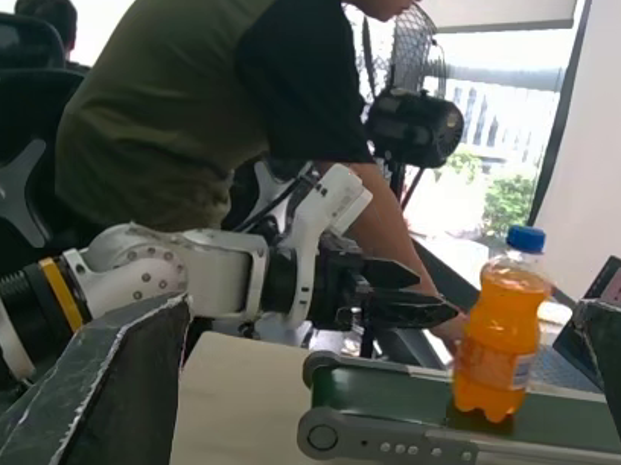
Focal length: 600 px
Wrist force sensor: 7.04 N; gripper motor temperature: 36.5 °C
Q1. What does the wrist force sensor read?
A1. The wrist force sensor reads 7.04 N.

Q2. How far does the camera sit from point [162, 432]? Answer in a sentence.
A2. That's 0.088 meters.

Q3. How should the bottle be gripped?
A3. Grip it gently around the middle and keep it upright so the plastic isn't crushed.

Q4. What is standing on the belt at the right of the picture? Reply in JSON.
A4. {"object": "bottle"}

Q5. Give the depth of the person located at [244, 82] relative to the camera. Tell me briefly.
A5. Maybe 0.905 meters.

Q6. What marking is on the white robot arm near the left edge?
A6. It has a yellow band around a black section.

